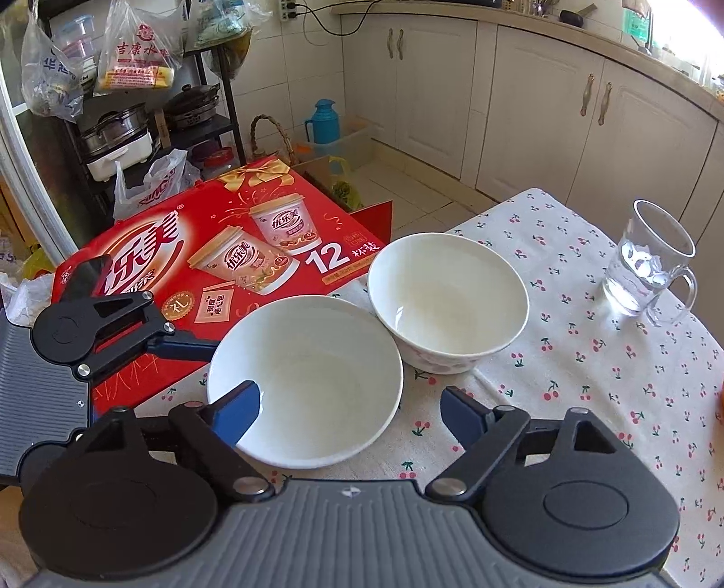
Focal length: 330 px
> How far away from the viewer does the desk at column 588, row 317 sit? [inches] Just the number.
10.3
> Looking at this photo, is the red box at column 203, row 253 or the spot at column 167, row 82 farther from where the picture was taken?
spot at column 167, row 82
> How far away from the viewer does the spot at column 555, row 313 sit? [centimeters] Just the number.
26.5
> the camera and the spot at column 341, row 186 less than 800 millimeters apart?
no
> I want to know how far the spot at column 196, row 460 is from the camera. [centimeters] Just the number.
6.5
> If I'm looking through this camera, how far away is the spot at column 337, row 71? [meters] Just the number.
1.404
